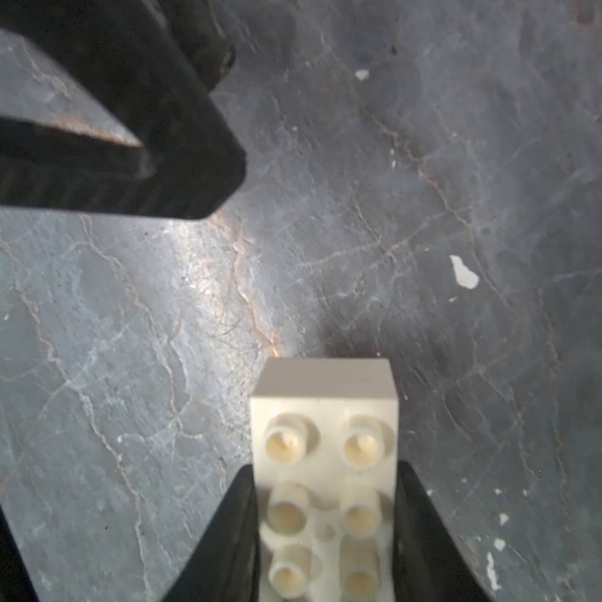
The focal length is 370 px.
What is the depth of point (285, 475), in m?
0.079
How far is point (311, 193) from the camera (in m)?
0.116
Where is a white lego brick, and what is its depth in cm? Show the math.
Pixel: (324, 406)
Edge pixels: (255, 480), (395, 480)
Size in the image = 395 - 255 = 140 px
Actual size ~ 3.0 cm
Depth = focal length * actual size / size in the image = 370 * 3.0 / 140 = 7.9 cm
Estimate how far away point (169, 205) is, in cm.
6.4
